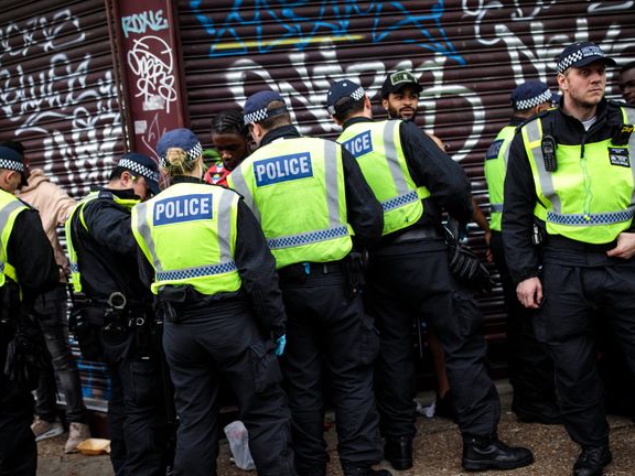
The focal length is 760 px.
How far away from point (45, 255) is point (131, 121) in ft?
4.66

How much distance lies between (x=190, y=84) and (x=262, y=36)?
665 mm

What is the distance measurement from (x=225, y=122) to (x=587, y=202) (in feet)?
8.26

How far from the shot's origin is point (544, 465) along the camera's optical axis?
178 inches

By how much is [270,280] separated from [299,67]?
8.23ft

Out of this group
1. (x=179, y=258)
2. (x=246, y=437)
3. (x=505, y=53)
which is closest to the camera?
(x=179, y=258)

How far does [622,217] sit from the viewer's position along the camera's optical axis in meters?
4.00

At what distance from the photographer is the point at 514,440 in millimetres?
4938

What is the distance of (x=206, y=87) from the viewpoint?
5896 mm

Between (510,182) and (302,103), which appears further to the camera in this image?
(302,103)

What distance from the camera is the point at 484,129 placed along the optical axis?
6167 mm

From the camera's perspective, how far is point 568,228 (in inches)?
160

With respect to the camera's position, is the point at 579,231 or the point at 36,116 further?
the point at 36,116

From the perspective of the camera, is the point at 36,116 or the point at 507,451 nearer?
the point at 507,451

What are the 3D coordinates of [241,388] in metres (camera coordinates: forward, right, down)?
(3.98, -0.39, 0.78)

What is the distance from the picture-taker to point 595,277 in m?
4.02

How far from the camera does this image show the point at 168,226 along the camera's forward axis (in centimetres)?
388

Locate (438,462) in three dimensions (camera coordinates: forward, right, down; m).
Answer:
(4.76, 0.75, 1.40)

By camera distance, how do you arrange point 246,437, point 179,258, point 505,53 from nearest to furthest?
1. point 179,258
2. point 246,437
3. point 505,53

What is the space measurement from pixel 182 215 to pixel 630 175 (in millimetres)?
2342

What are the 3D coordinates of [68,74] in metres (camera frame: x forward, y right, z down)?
(6.34, -2.05, -1.35)

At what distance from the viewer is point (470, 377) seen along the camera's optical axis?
14.8 ft

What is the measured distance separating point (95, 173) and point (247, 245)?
287 centimetres
